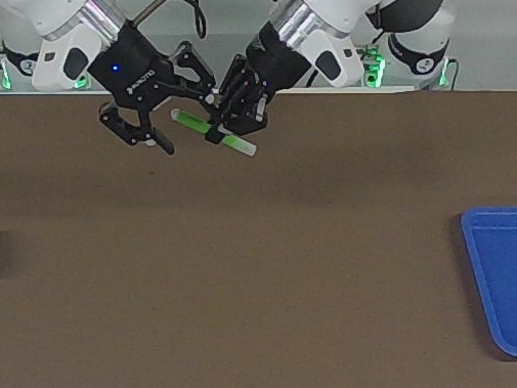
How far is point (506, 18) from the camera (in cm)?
190.8
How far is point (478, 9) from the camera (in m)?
1.872
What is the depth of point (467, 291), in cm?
99.1
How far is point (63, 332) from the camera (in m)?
0.945
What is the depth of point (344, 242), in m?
1.048
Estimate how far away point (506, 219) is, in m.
1.058
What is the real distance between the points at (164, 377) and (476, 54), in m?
1.612
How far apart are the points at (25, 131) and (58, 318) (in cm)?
40.1
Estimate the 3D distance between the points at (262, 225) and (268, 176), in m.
0.107
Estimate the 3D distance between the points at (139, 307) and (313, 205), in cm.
34.8
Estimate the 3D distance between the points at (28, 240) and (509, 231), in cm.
80.2
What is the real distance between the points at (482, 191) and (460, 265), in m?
0.166
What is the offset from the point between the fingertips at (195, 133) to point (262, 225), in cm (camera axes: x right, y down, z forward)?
9.9, 12.3, 26.0
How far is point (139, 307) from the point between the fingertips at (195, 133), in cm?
31.3
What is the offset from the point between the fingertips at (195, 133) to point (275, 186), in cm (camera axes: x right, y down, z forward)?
12.5, 5.5, 30.6
